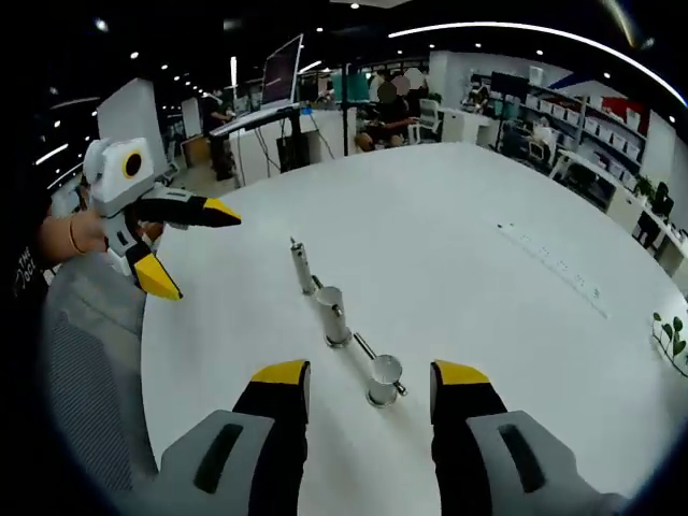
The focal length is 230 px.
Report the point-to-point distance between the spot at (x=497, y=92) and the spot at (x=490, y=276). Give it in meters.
About 4.448 m
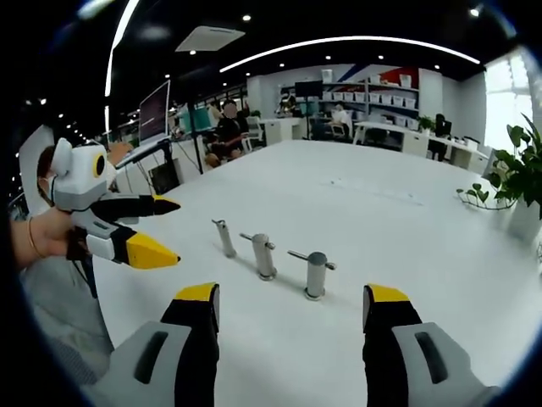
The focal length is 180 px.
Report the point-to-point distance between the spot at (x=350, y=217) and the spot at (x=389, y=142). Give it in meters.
About 3.962 m
